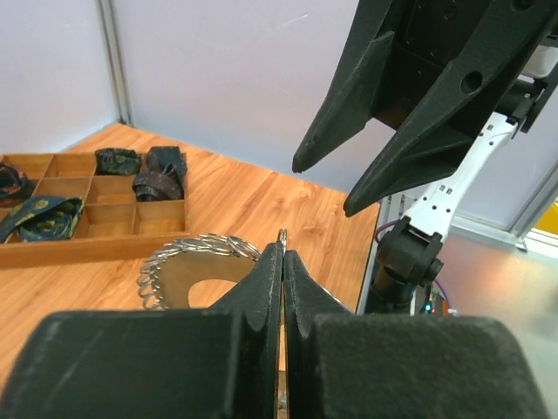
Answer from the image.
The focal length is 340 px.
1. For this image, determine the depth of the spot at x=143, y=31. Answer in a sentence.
Relative to the camera, the spot at x=143, y=31 sits at a depth of 78.2 cm.
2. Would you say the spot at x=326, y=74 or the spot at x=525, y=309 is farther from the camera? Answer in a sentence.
Between the spot at x=326, y=74 and the spot at x=525, y=309, the one lying at greater depth is the spot at x=326, y=74.
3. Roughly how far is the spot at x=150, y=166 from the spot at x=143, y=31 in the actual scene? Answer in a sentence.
The estimated distance from the spot at x=143, y=31 to the spot at x=150, y=166 is 37.2 cm.
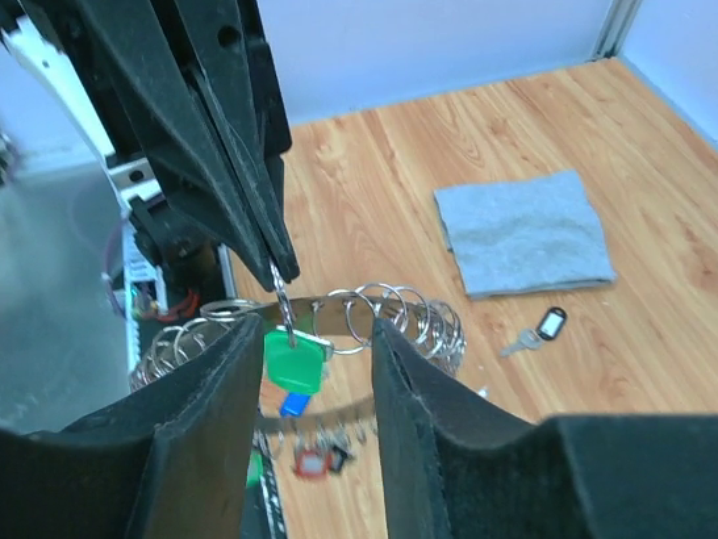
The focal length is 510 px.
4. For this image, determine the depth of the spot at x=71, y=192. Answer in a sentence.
Relative to the camera, the spot at x=71, y=192 sits at a depth of 70.2 cm.
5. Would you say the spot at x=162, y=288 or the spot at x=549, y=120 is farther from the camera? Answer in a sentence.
Between the spot at x=162, y=288 and the spot at x=549, y=120, the one lying at greater depth is the spot at x=549, y=120.
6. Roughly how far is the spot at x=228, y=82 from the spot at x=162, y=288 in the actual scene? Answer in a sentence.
The estimated distance from the spot at x=162, y=288 to the spot at x=228, y=82 is 49.4 cm.
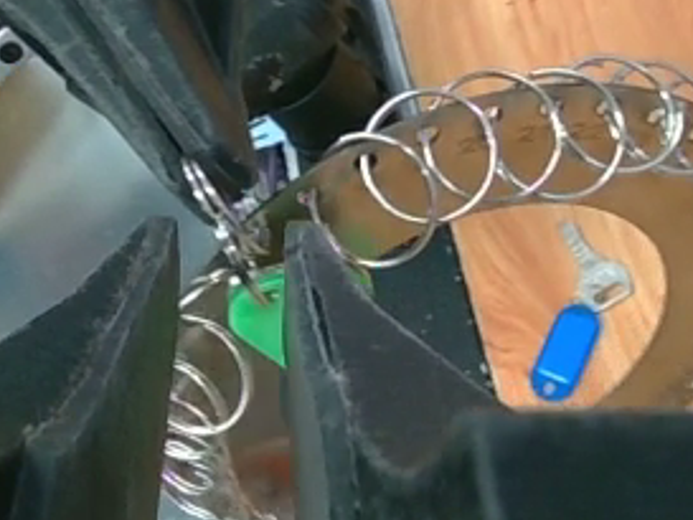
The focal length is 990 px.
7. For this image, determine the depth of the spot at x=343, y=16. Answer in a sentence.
Relative to the camera, the spot at x=343, y=16 sits at a depth of 51.5 cm.
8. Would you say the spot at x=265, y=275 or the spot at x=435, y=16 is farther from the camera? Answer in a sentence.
Between the spot at x=265, y=275 and the spot at x=435, y=16, the one lying at greater depth is the spot at x=435, y=16.
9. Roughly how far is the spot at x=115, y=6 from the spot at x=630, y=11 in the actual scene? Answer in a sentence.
The estimated distance from the spot at x=630, y=11 to the spot at x=115, y=6 is 44.5 cm.
